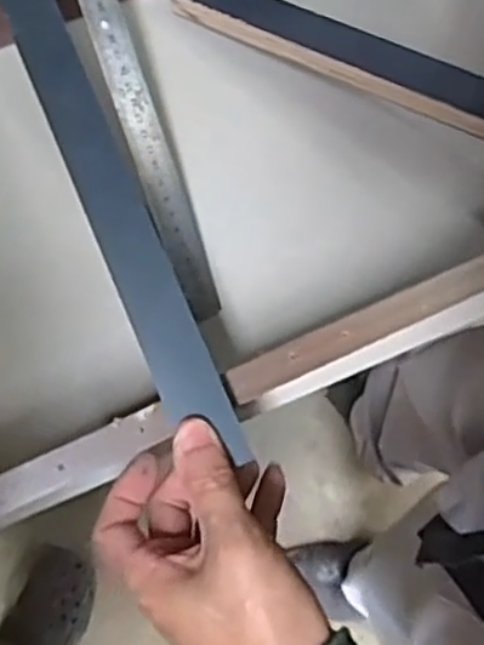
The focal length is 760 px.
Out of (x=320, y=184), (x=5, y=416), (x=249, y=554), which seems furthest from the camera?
(x=320, y=184)

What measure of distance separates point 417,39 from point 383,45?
0.289 feet

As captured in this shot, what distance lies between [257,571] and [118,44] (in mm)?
289

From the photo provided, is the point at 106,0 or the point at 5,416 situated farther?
the point at 5,416

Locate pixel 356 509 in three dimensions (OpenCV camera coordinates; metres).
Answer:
(0.174, 0.281, 1.278)

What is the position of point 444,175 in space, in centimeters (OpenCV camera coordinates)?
(13.5, -9.9, 50.8)

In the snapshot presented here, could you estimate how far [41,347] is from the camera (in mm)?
478

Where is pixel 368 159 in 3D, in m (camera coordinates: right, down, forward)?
(0.086, -0.112, 0.514)

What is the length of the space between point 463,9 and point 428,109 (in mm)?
129

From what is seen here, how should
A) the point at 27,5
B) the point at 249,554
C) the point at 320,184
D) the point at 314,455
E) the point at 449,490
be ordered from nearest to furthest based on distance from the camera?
1. the point at 249,554
2. the point at 27,5
3. the point at 320,184
4. the point at 449,490
5. the point at 314,455

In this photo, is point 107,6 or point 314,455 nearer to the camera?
point 107,6

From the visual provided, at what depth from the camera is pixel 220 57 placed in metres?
0.51

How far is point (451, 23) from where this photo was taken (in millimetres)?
525

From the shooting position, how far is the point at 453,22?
0.53 m

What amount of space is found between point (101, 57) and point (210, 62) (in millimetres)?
110

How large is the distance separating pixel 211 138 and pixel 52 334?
0.557 feet

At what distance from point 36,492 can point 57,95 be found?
206 millimetres

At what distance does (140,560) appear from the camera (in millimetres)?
372

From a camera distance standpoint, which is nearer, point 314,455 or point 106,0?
point 106,0

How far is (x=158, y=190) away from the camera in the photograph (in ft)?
1.46

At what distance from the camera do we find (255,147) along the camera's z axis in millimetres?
516

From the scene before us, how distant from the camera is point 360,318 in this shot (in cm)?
41.9

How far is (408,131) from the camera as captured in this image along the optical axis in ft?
1.66
